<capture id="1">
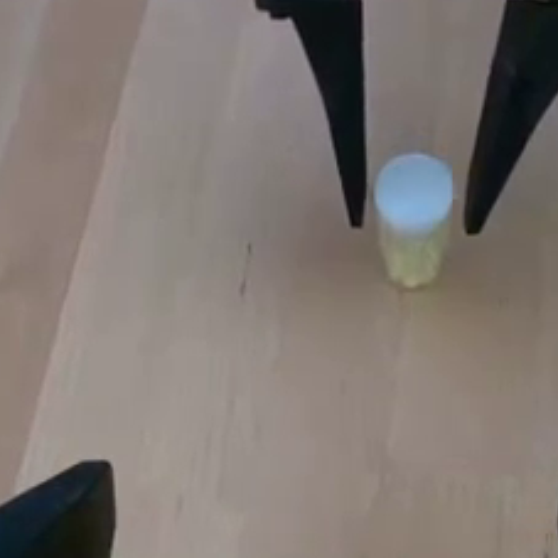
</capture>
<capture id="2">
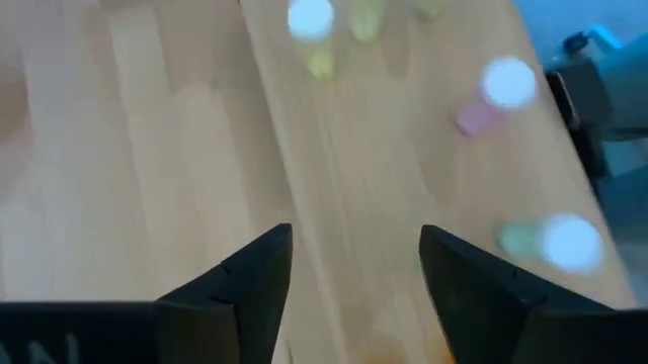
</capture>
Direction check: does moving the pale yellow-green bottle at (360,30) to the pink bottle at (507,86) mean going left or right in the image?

Right

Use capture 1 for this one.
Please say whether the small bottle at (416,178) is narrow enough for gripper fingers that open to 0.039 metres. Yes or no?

Yes

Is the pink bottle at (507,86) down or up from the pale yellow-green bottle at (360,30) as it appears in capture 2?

Down

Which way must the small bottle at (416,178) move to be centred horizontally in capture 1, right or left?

Left

